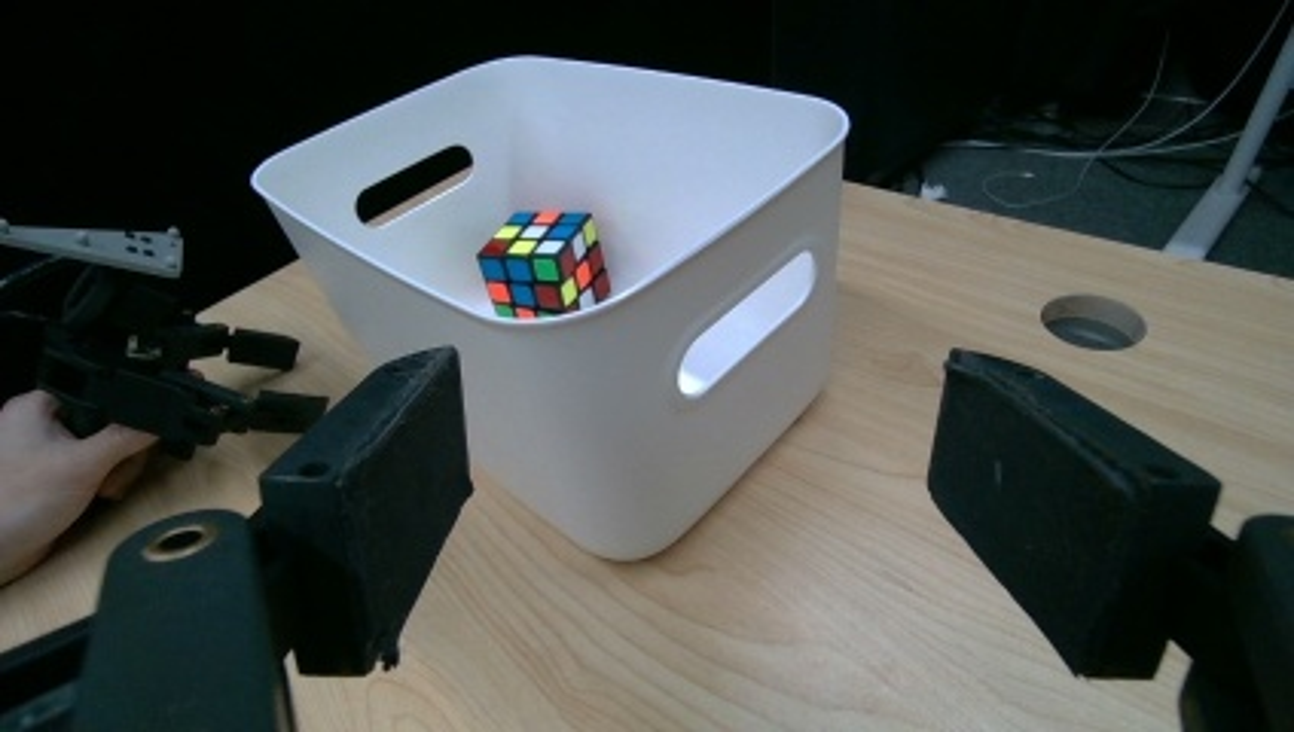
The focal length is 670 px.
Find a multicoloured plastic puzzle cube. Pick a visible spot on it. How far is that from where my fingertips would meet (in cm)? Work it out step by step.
Where the fingertips would meet: at (698, 404), depth ≈ 11.2 cm
Multicoloured plastic puzzle cube: at (541, 260), depth ≈ 39.3 cm
Forward = object depth − fingertip depth = 39.3 − 11.2 = 28.1 cm
Right of the fingertips ≈ -7.0 cm
Down from the fingertips ≈ -6.8 cm
Distance = √(forward² + right² + down²) = √(28.1² + (-7.0)² + (-6.8)²) = 29.7 cm
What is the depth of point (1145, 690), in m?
0.229
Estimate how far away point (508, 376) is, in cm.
22.2
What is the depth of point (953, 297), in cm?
40.2
